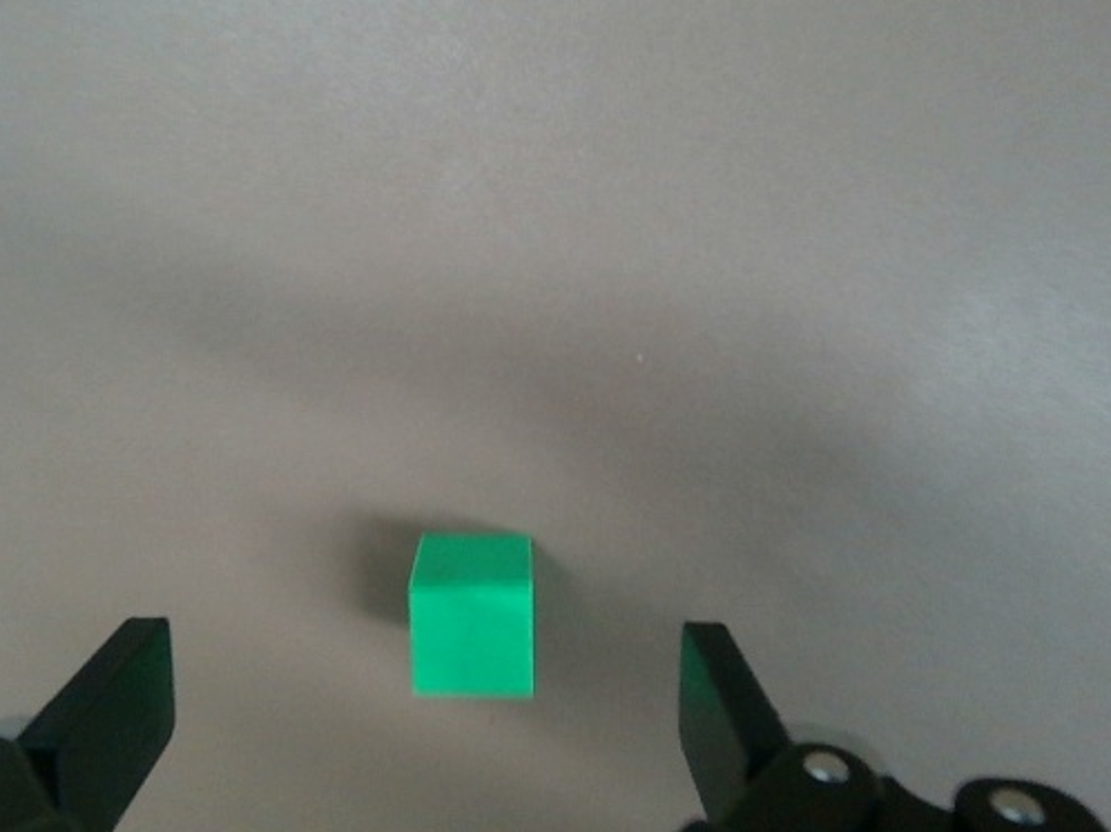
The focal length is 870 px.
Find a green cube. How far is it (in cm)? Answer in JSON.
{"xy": [471, 581], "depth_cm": 22.4}
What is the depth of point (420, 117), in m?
0.229
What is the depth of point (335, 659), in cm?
26.1
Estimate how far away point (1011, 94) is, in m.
0.221
